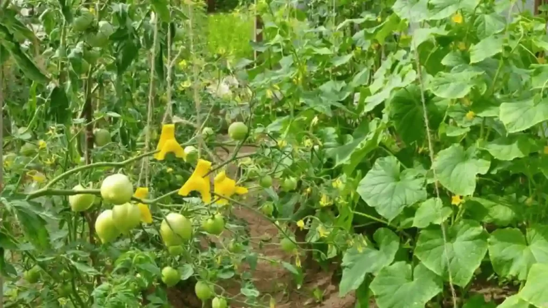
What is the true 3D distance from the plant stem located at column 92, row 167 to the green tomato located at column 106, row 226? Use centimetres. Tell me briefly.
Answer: About 10 cm, straight-line.
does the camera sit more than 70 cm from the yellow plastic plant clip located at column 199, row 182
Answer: yes
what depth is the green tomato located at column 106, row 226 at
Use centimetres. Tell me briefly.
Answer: 152 cm.
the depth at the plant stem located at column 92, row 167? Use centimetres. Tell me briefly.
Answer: It's roughly 156 cm from the lens.
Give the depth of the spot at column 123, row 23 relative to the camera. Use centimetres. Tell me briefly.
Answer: It's about 198 cm away.
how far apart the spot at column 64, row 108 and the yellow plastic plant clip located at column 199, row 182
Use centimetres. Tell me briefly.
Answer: 51 cm or so.
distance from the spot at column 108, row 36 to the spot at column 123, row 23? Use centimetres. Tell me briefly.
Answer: Roughly 7 cm.
